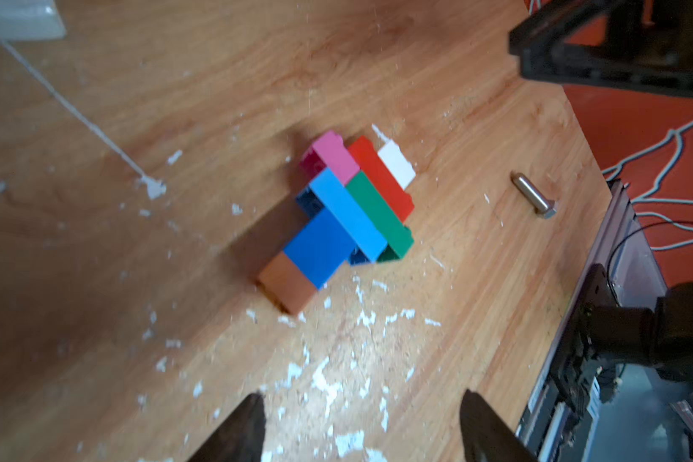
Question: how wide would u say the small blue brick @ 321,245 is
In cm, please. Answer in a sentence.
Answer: For the small blue brick @ 321,245, the width is 3.7 centimetres.

